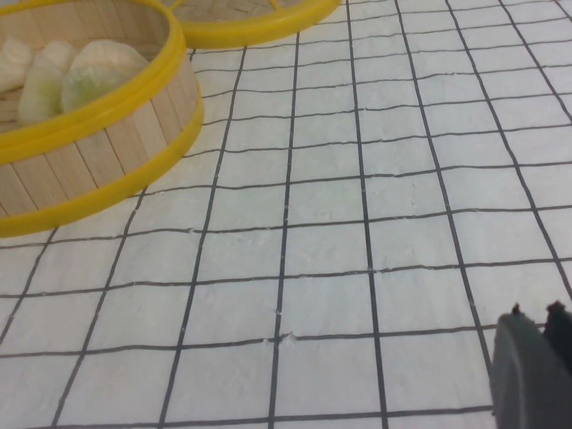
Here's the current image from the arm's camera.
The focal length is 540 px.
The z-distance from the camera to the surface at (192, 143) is 41 cm.
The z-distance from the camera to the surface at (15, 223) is 35 cm.
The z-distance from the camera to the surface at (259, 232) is 33 cm.
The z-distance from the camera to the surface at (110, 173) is 35 cm.
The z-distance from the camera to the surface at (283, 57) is 49 cm.
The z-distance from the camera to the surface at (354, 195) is 34 cm.
